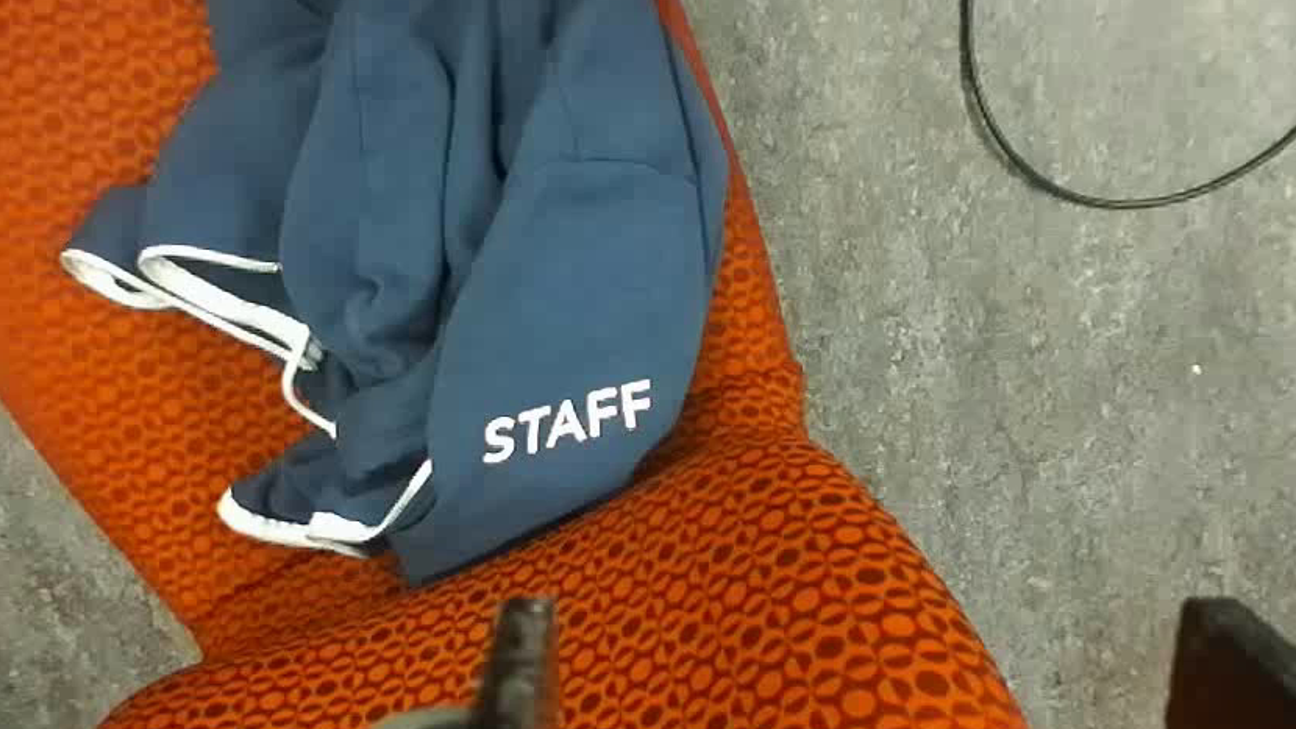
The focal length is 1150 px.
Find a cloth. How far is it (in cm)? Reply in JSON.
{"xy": [428, 203], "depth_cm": 63.0}
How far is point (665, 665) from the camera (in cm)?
52.1
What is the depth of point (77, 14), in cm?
67.9
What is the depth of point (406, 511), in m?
0.65
